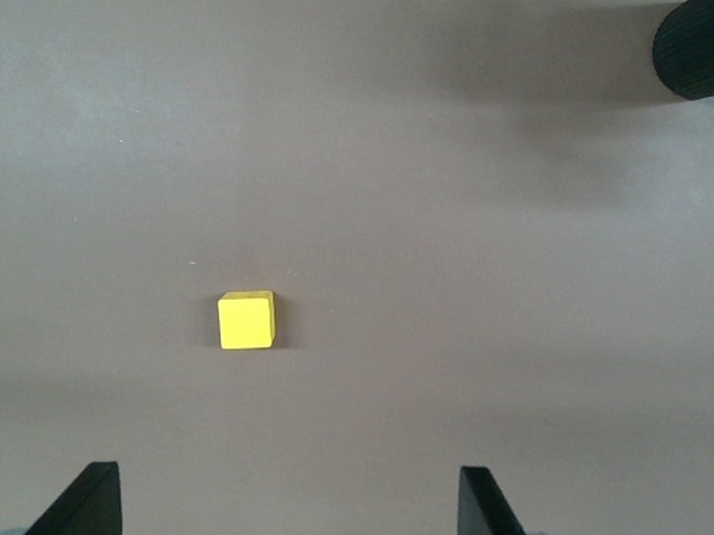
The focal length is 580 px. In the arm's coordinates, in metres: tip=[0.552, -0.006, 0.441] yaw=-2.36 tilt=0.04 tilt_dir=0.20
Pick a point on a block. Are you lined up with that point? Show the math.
Block: at (248, 321)
Where the gripper would land: (332, 287)
Error right in the image: about -0.081 m
Error up in the image: about -0.024 m
Image right, in the arm's axes = (cos(yaw), sin(yaw)) = (cos(-2.36), sin(-2.36)) = (-0.710, -0.704)
Image up, in the arm's axes = (-sin(yaw), cos(yaw)) = (0.704, -0.710)
Move = error right * image right + error up * image up = -0.081 * (-0.710, -0.704) + (-0.024) * (0.704, -0.710) = (0.041, 0.074) m
Target = tip + move = (0.552, -0.006) + (0.041, 0.074) = (0.593, 0.068) m
Length of the move = sqrt(0.041^2 + 0.074^2) = 0.085 m
Lined up (within 0.02 m)? 0.085 >= 0.02, so no
